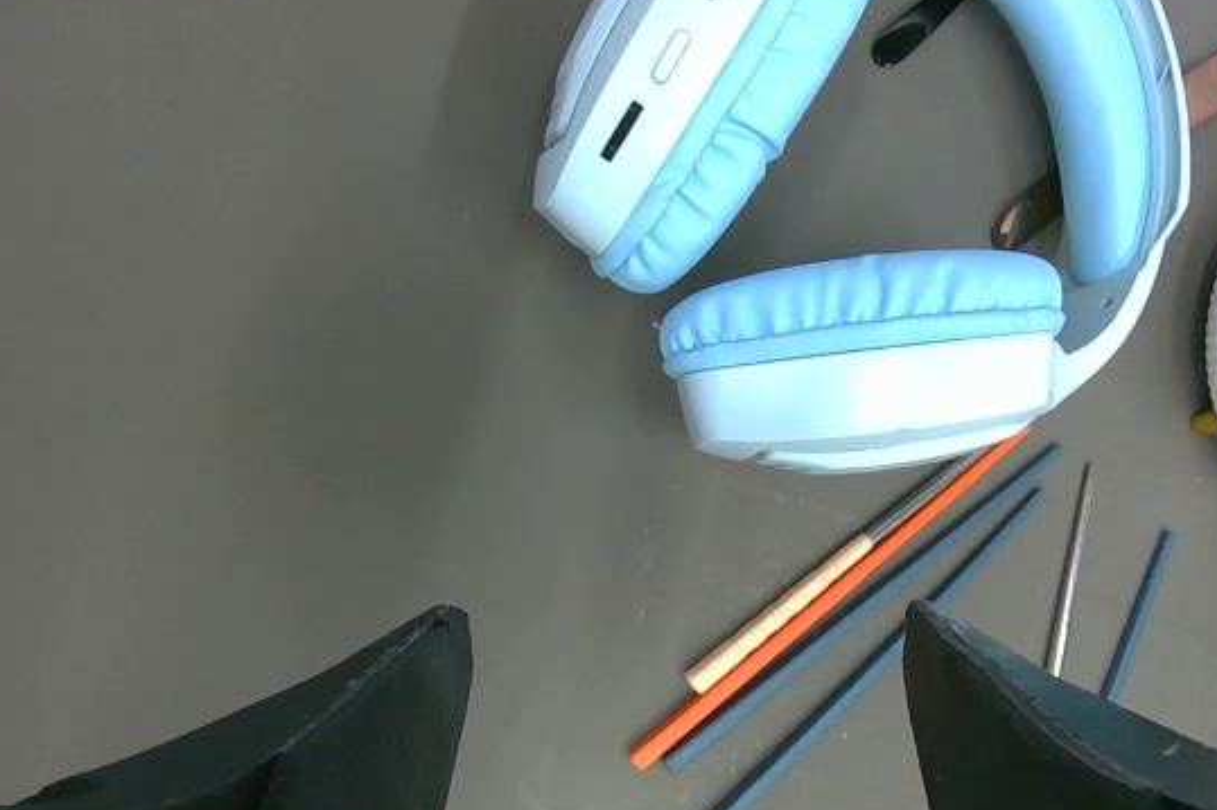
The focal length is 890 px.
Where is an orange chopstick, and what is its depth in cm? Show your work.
Location: (683, 723)
Edge pixels: (636, 763), (1024, 428)
Size in the image = sqrt((1024 - 636)^2 + (763 - 428)^2) = 513 px
True size: about 18.6 cm
Distance from the camera = focal length * true size / size in the image = 890 * 18.6 / 513 = 32.3 cm
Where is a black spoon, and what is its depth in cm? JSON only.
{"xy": [920, 19], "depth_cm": 30.3}
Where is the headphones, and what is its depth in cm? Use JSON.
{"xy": [879, 362], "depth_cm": 21.5}
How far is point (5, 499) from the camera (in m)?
0.24
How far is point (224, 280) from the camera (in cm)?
25.4
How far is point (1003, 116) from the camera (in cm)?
31.8
